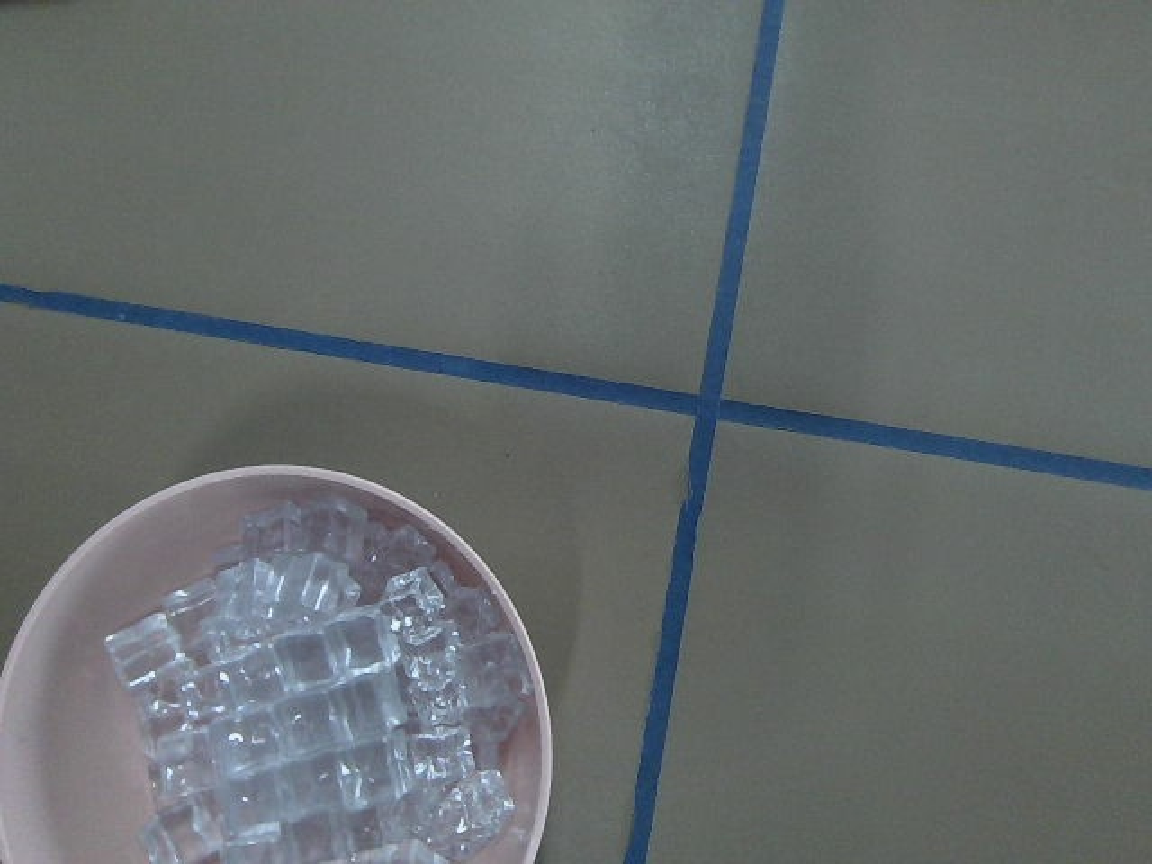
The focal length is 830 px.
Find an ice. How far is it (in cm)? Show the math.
Location: (146, 647)
Edges: (132, 624), (156, 672)
Size in the image = √((156 - 132)² + (672 - 624)²) = 54 px
True size ≈ 2.2 cm
Distance from the camera = focal length · true size / size in the image = 830 · 2.2 / 54 = 33.8 cm
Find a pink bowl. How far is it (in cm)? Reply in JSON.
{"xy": [74, 783], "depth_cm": 32.5}
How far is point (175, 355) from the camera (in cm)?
40.8
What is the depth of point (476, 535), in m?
0.393
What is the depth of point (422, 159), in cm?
41.3
